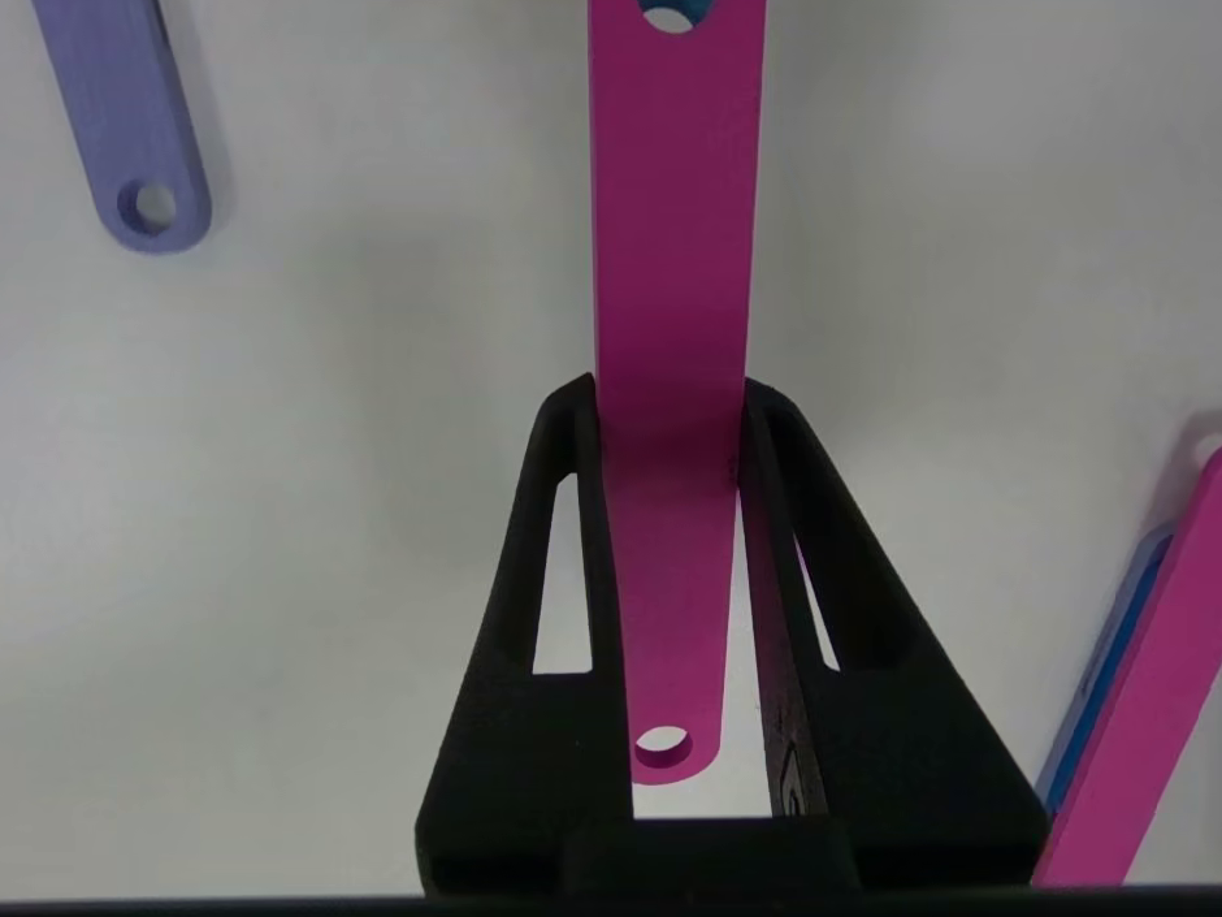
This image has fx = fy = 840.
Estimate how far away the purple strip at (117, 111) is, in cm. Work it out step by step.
True span ≈ 2.0 cm
Edge pixels: (71, 125), (183, 93)
Span in pixels = √((183 − 71)² + (125 − 93)²) = 116 px
Depth = focal length × true span / span in pixels = 840 × 2.0 / 116 = 14.5 cm
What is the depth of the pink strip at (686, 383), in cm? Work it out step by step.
True span ≈ 2.0 cm
Edge pixels: (597, 383), (744, 383)
Span in pixels = 744 − 597 = 147 px
Depth = focal length × true span / span in pixels = 840 × 2.0 / 147 = 11.4 cm
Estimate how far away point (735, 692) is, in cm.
18.7
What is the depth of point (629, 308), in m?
0.111
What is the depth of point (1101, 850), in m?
0.189
